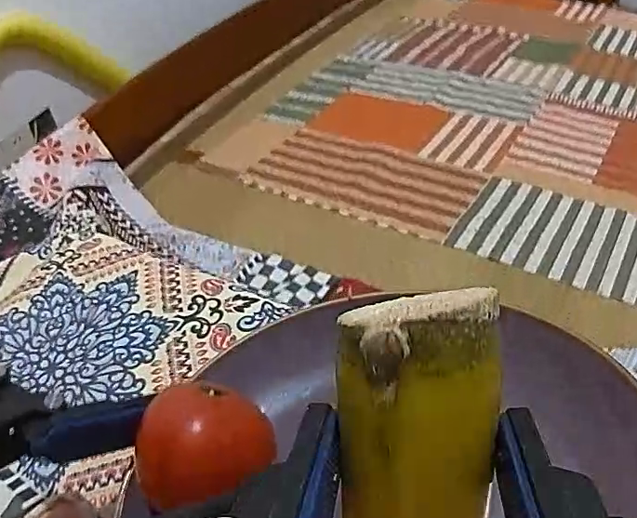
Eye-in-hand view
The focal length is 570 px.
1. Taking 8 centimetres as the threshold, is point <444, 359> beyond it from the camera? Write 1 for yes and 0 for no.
1
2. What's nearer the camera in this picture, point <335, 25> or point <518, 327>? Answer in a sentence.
In this photo, of point <335, 25> and point <518, 327>, the one closer to the camera is point <518, 327>.
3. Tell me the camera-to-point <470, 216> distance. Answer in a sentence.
The z-distance from the camera to point <470, 216> is 57.8 centimetres.
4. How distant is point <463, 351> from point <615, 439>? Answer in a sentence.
distance from point <615, 439> to point <463, 351> is roughly 10.6 centimetres
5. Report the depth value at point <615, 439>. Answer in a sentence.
The depth of point <615, 439> is 16.9 centimetres.
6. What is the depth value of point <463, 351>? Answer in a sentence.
The camera is separated from point <463, 351> by 10.5 centimetres.
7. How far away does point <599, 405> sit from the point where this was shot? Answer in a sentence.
Along the camera's viewing axis, point <599, 405> is 18.0 centimetres out.
